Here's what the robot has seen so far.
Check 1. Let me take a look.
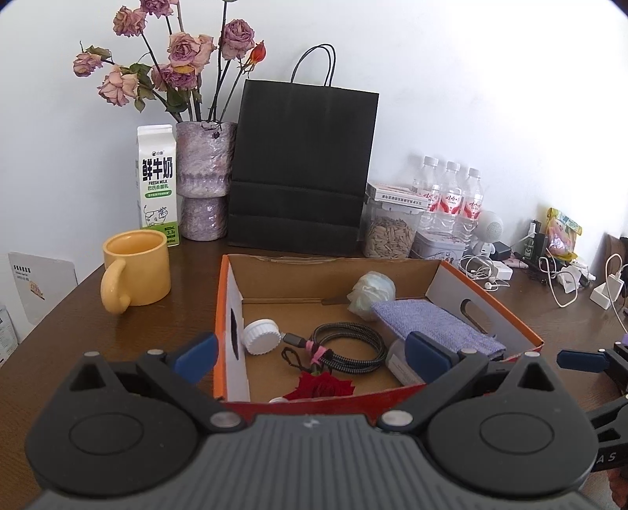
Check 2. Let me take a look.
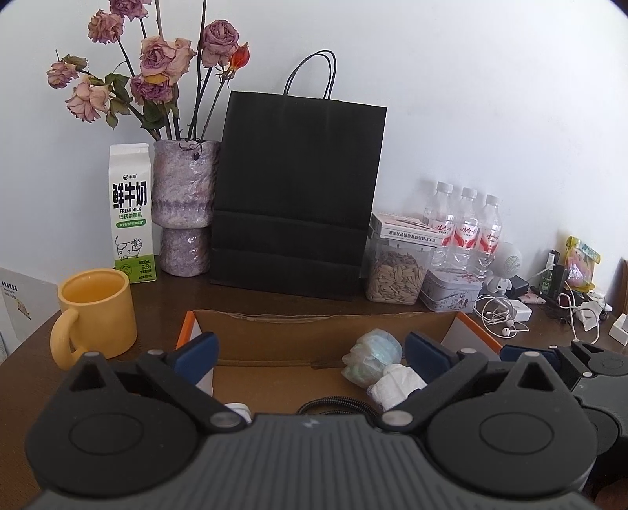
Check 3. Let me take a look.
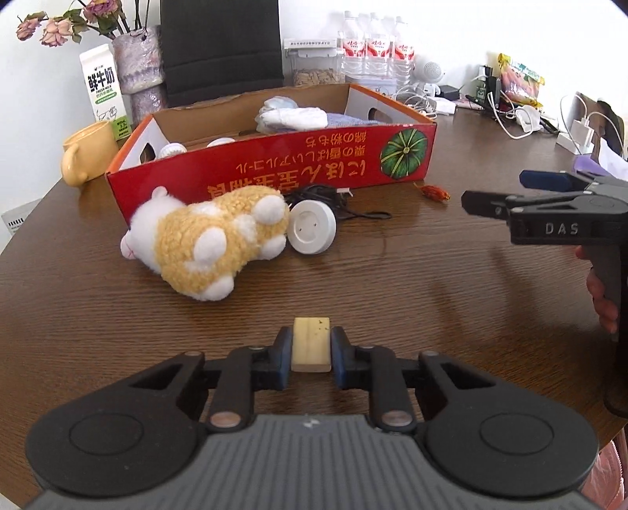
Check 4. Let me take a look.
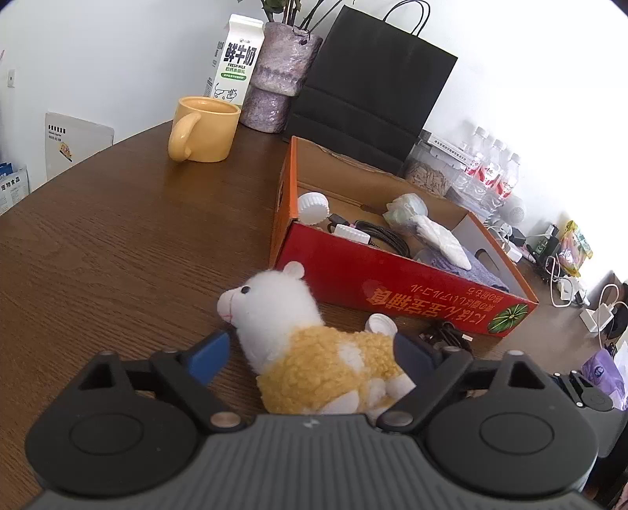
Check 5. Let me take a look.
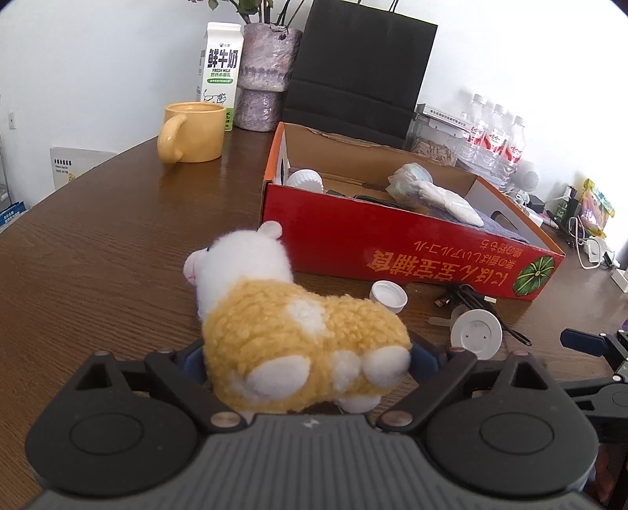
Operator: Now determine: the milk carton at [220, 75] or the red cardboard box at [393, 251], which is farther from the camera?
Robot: The milk carton.
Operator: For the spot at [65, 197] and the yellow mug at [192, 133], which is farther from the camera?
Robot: The yellow mug at [192, 133].
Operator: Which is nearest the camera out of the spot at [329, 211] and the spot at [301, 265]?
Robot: The spot at [329, 211].
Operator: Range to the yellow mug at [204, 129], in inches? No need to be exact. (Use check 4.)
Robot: 13 in.
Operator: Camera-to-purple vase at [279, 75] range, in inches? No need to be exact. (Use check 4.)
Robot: 19 in.
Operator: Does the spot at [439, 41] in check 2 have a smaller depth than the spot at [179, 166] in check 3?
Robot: No.
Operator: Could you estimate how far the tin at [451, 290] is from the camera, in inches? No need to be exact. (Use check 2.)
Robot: 19 in.
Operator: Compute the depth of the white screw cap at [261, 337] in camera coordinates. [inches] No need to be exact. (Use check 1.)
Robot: 11 in.
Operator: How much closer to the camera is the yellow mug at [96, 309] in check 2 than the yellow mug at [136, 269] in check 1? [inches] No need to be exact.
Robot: 3 in.
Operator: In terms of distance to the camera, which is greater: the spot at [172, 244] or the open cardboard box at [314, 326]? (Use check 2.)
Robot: The spot at [172, 244].
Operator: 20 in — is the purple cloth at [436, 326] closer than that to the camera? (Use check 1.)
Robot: Yes.
